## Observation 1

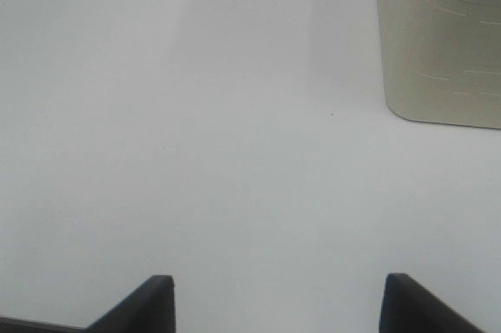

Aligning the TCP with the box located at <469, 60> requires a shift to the right.
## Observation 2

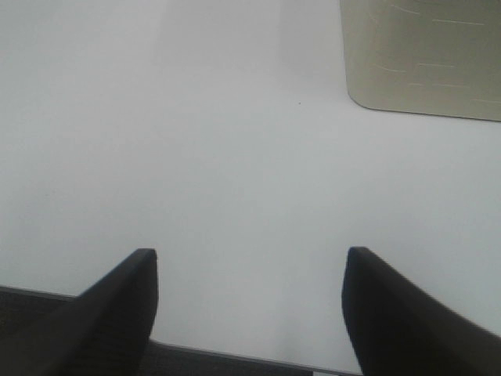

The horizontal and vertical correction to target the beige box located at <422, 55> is 6.8 in to the right and 1.7 in up.
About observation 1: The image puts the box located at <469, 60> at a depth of 15.0 in.
